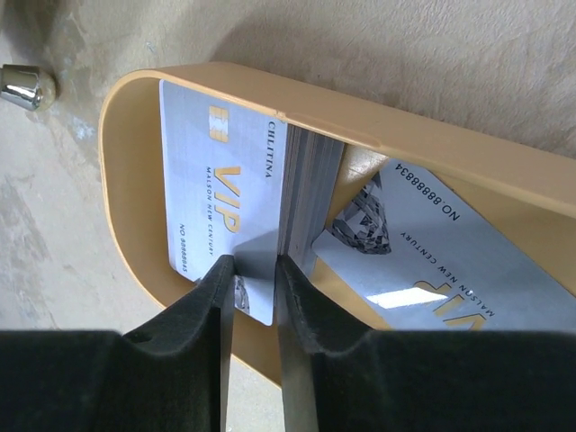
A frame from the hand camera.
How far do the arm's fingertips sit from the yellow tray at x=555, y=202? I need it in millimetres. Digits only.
98
